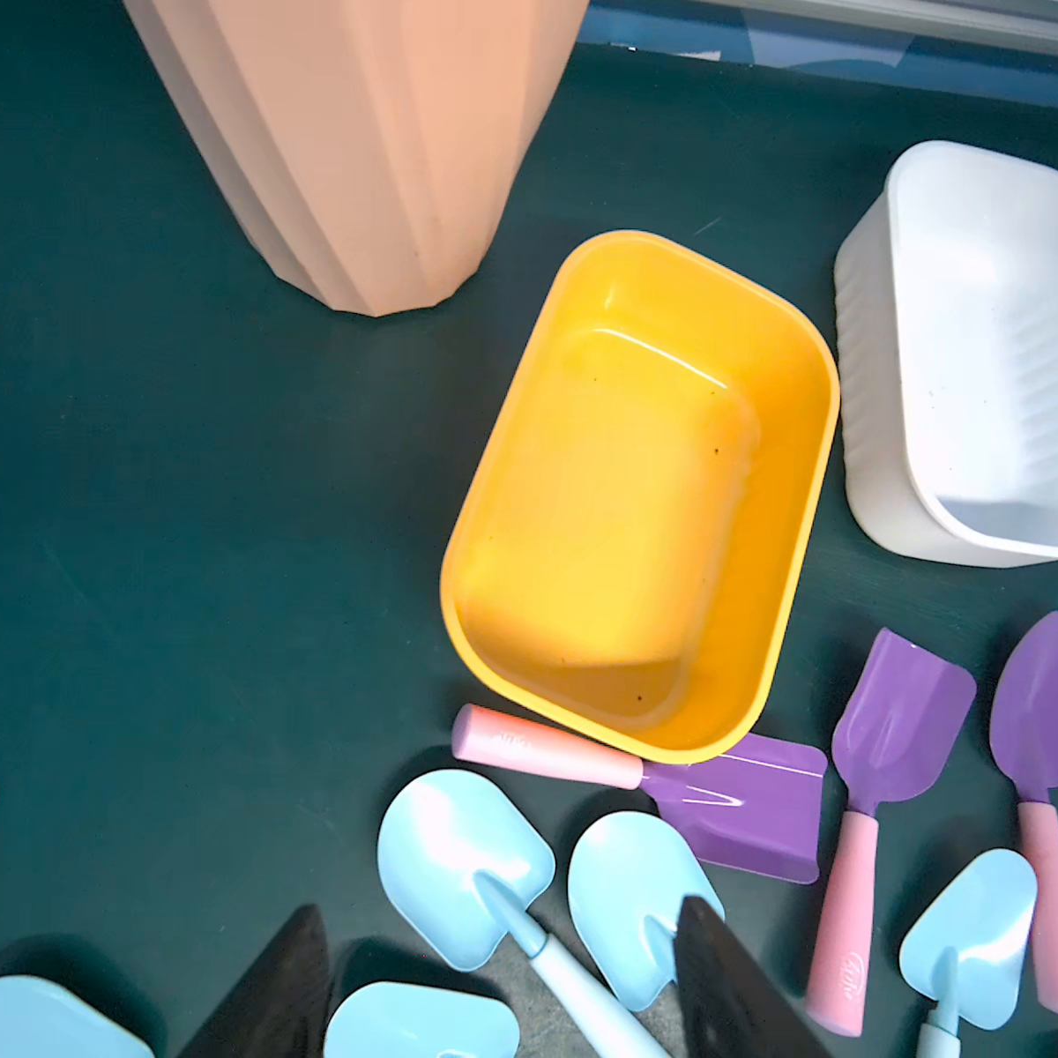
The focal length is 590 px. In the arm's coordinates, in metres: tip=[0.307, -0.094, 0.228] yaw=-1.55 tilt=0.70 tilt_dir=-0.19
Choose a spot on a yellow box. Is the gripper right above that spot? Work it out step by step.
Yellow box: at (626, 553)
Spot straight below the gripper: (431, 755)
Gap right in the picture ≈ 0.108 m
Gap up in the picture ≈ 0.103 m
Picture right, in the arm's axes = (cos(yaw), sin(yaw)) = (cos(-1.55), sin(-1.55)) = (0.021, -1.000)
Picture up, in the arm's axes = (-sin(yaw), cos(yaw)) = (1.000, 0.021)
Move = gap right × picture right + gap up × picture up = 0.108 × (0.021, -1.000) + 0.103 × (1.000, 0.021) = (0.105, -0.106) m
Goal = tip + move = (0.307, -0.094) + (0.105, -0.106) = (0.412, -0.200) m
Distance to move = √(0.105² + (-0.106)²) = 0.149 m
Lined up (within 0.02 m)? 0.149 ≥ 0.02, so no
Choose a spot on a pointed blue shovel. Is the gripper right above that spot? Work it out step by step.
Pointed blue shovel: at (961, 953)
Spot straight below the gripper: (431, 755)
Gap right in the picture ≈ 0.294 m
Gap up in the picture ≈ -0.103 m
Picture right, in the arm's axes = (cos(yaw), sin(yaw)) = (cos(-1.55), sin(-1.55)) = (0.021, -1.000)
Picture up, in the arm's axes = (-sin(yaw), cos(yaw)) = (1.000, 0.021)
Move = gap right × picture right + gap up × picture up = 0.294 × (0.021, -1.000) + (-0.103) × (1.000, 0.021) = (-0.097, -0.296) m
Goal = tip + move = (0.307, -0.094) + (-0.097, -0.296) = (0.210, -0.390) m
Distance to move = √((-0.097)² + (-0.296)²) = 0.311 m
Lined up (within 0.02 m)? 0.311 ≥ 0.02, so no
